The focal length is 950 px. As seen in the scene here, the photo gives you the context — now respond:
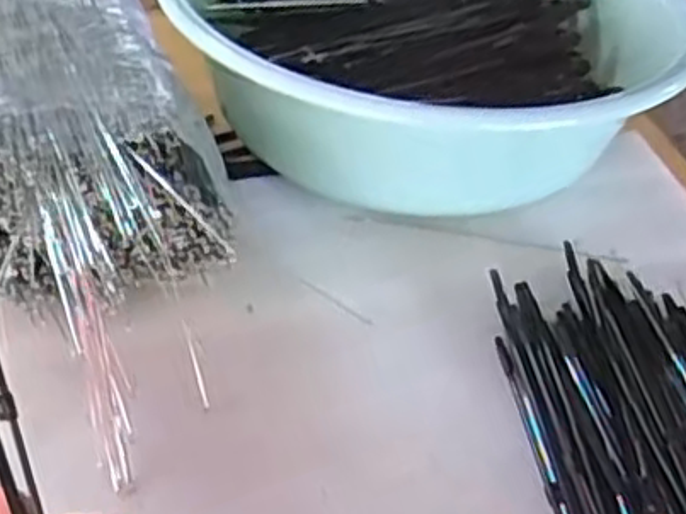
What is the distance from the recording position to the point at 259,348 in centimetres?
45.9

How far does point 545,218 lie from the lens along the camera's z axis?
543 millimetres

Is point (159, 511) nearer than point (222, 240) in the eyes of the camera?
Yes

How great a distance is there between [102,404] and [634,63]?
1.284 feet

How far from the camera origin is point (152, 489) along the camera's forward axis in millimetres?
398

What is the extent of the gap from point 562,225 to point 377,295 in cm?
12.1

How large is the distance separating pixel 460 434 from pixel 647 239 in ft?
0.613

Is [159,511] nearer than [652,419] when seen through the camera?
Yes

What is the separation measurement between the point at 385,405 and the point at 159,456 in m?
0.108

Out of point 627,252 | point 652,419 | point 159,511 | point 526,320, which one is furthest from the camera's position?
point 627,252

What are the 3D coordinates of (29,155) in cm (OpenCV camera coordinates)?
(-13.5, -4.3, 40.7)

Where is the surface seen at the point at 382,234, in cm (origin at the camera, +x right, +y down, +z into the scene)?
(2.1, -1.2, 53.1)

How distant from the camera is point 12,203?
399 mm

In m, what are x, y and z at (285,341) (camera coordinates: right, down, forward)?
(-0.029, 0.042, 0.464)

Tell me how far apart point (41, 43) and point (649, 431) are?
33.8 centimetres

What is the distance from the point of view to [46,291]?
40.8 centimetres

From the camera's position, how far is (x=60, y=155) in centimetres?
41.3

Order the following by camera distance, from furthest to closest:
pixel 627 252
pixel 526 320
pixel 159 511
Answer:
pixel 627 252
pixel 526 320
pixel 159 511

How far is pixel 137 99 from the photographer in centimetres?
43.9

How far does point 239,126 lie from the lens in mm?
545

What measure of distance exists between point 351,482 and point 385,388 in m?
0.055

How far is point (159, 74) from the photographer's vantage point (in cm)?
45.9
